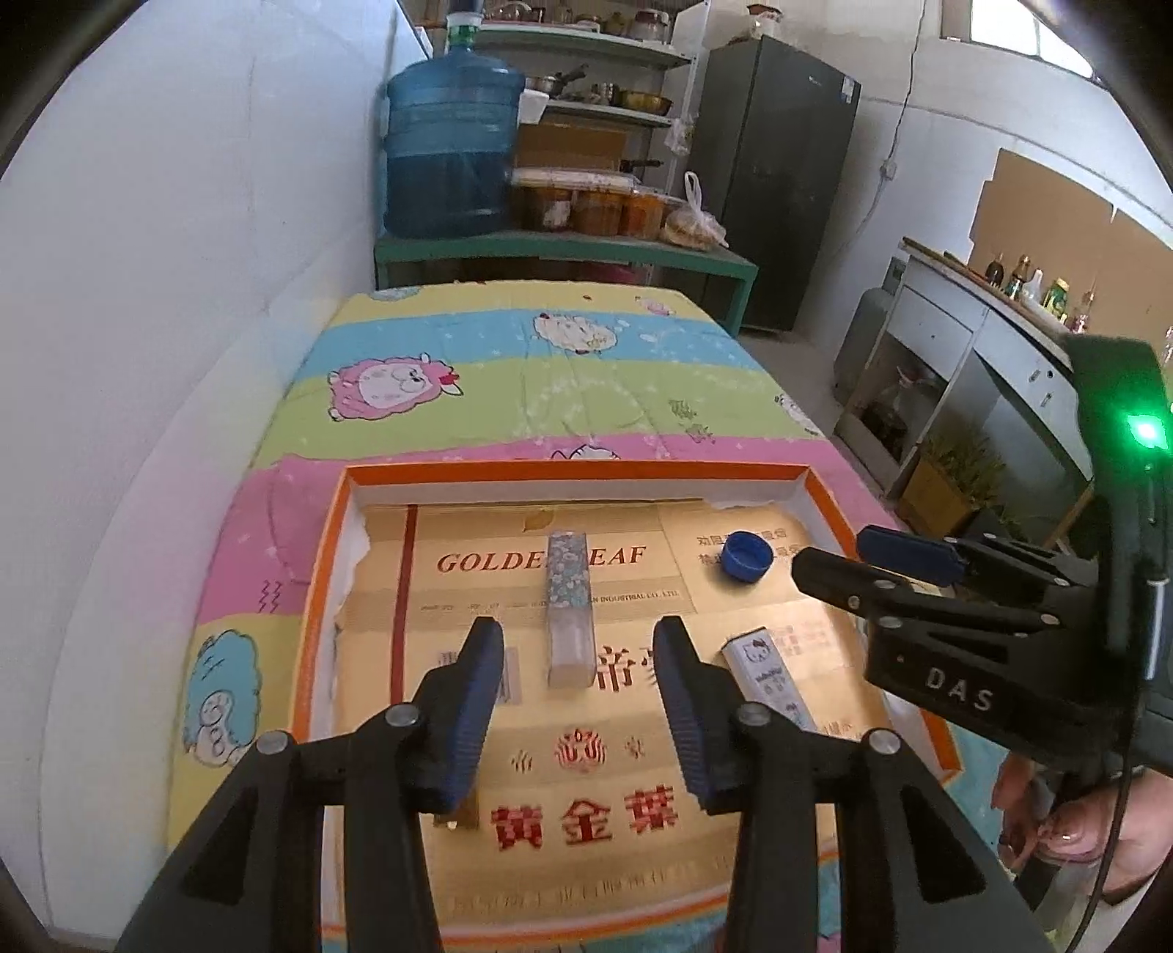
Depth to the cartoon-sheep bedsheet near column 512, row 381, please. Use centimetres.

37.1

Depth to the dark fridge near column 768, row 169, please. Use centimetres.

135.0

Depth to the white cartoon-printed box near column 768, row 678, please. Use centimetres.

19.1

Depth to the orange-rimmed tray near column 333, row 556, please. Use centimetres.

20.1

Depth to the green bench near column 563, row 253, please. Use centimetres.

77.3

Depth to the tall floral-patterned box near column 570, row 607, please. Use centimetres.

19.6

